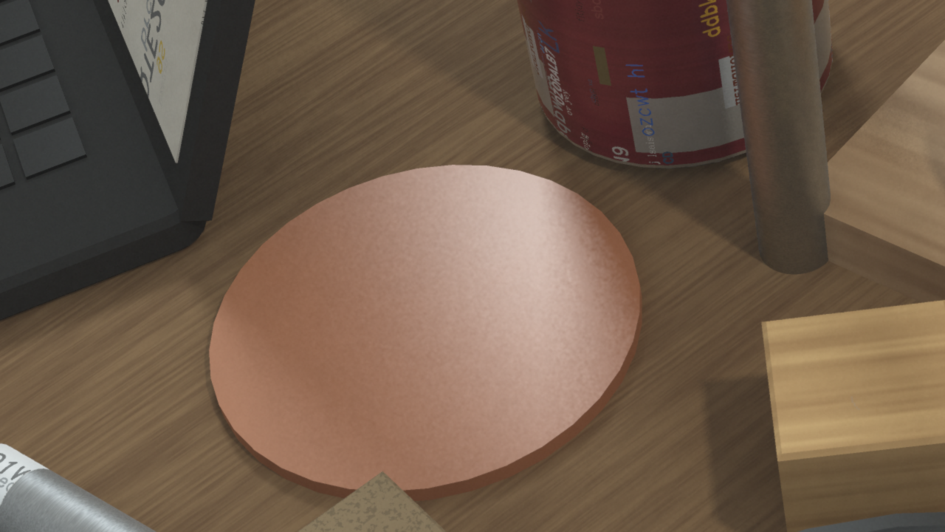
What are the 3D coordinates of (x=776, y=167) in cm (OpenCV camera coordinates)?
(6.6, -2.1, 48.8)

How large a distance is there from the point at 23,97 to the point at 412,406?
0.154m

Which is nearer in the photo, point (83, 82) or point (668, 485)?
point (668, 485)

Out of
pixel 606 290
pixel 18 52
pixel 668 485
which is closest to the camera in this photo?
pixel 668 485

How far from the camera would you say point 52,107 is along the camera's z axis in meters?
0.581

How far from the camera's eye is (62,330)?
0.542m

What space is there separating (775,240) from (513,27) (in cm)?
11.7

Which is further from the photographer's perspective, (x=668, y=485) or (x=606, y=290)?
(x=606, y=290)

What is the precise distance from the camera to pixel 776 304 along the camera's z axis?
1.659ft

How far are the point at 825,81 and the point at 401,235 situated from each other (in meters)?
0.109

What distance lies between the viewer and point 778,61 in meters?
0.466

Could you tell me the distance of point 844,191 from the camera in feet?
1.657

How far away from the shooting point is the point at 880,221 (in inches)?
19.54

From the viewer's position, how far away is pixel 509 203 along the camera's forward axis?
0.538 metres

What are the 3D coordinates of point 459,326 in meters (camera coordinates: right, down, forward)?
(-0.003, 0.014, 0.513)

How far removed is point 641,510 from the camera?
472 mm

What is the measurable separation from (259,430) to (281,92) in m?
0.119
